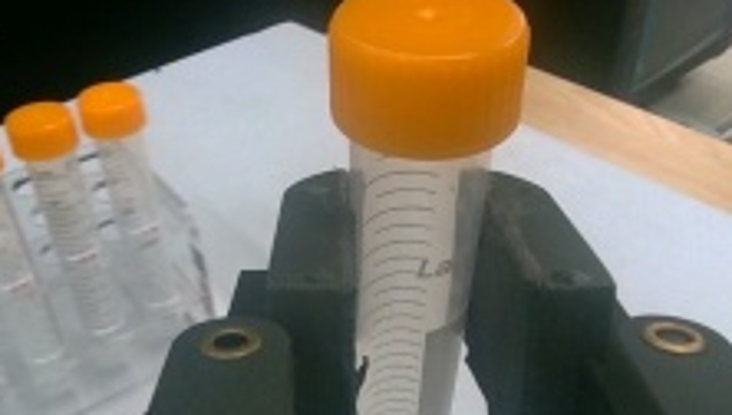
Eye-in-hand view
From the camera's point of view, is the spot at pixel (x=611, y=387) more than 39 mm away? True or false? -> true
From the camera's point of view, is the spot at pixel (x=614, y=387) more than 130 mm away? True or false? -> false
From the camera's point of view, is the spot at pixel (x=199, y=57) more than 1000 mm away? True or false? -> false
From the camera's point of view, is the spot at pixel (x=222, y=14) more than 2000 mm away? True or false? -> false
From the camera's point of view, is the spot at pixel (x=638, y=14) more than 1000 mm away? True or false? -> true
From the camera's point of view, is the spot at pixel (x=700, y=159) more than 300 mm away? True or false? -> true
